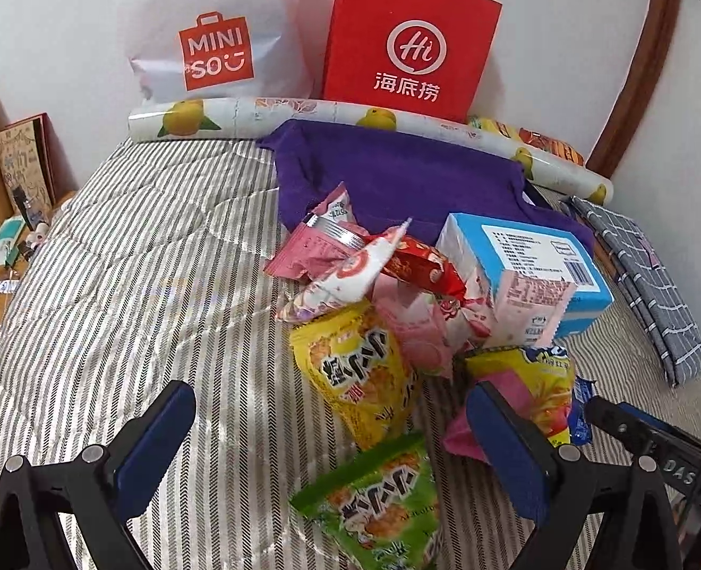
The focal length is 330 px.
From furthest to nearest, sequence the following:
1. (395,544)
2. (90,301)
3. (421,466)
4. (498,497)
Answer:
1. (90,301)
2. (498,497)
3. (421,466)
4. (395,544)

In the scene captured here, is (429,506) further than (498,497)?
No

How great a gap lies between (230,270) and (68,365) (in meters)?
0.141

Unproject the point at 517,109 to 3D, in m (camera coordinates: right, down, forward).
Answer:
(0.350, -0.361, 0.540)

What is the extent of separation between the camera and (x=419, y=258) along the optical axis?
16.6 centimetres

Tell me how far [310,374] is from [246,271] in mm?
103

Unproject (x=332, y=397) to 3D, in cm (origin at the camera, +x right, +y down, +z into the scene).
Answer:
(-0.9, 5.9, 16.5)

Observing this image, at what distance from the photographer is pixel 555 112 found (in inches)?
21.30

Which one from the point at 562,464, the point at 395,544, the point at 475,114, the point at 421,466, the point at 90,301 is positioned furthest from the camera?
the point at 475,114

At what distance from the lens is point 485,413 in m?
0.095

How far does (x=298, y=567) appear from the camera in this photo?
11.5 cm

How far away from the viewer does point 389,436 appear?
0.149 metres

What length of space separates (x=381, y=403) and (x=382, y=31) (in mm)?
435

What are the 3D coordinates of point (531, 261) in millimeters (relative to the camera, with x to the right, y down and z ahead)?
(137, -18, 219)

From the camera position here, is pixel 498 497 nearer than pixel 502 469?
No

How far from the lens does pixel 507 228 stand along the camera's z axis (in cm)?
24.0

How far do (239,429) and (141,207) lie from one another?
234 mm

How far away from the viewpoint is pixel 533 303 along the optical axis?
17.4cm

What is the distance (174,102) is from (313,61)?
0.765 ft

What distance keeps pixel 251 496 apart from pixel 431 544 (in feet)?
0.301

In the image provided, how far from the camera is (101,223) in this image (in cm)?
24.0

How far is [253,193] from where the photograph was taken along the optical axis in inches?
12.06

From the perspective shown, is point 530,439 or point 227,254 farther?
point 227,254
